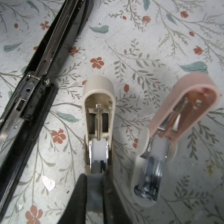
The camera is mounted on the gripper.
The camera is separated from the grey staple strip @ column 94, row 193 by 8.1cm.
